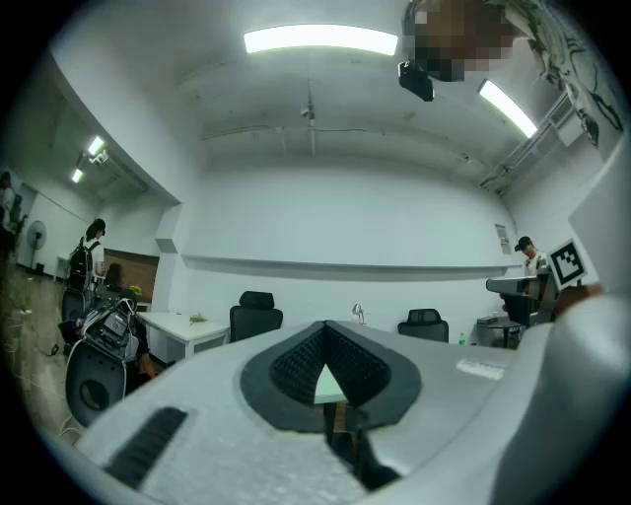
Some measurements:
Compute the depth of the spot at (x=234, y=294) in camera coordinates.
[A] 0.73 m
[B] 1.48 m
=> B
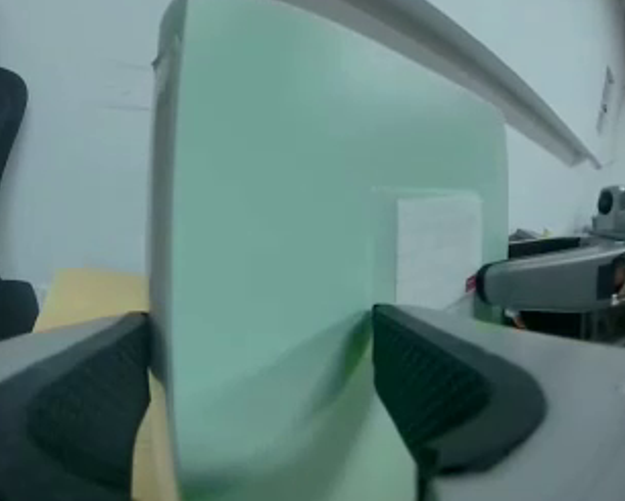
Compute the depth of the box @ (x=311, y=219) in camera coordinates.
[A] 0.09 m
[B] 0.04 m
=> A
